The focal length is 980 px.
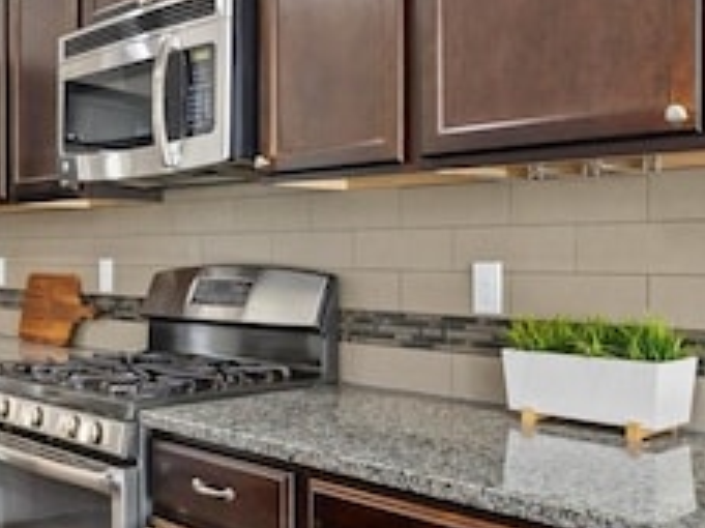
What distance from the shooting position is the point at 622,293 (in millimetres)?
2045

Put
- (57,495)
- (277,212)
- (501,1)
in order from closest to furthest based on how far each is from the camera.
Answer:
(501,1)
(57,495)
(277,212)

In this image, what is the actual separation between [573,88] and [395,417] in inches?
29.9

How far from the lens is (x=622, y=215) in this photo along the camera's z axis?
2046 mm

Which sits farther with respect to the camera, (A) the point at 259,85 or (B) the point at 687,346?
(A) the point at 259,85

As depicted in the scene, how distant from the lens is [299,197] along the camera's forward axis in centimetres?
268

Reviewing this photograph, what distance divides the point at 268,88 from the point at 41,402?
0.92 meters

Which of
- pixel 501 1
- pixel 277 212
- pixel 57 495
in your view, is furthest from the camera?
pixel 277 212

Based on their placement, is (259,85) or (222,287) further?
(222,287)

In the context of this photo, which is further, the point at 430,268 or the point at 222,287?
the point at 222,287

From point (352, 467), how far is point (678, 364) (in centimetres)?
63

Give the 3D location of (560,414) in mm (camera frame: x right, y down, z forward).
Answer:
(388, 287, 1932)

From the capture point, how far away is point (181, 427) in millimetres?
1985

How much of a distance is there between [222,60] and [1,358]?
1416 millimetres

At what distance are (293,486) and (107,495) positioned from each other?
0.56m

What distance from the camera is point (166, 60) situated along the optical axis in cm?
237

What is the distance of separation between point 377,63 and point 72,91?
1.16 meters

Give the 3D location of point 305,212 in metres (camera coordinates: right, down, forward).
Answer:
(-0.14, -0.14, 2.67)

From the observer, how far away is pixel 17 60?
10.2ft

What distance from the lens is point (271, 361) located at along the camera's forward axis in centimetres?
263

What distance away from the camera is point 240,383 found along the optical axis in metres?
2.35

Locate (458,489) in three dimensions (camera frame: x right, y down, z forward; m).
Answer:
(0.15, 0.34, 1.51)

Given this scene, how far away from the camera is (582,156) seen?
1.75 metres
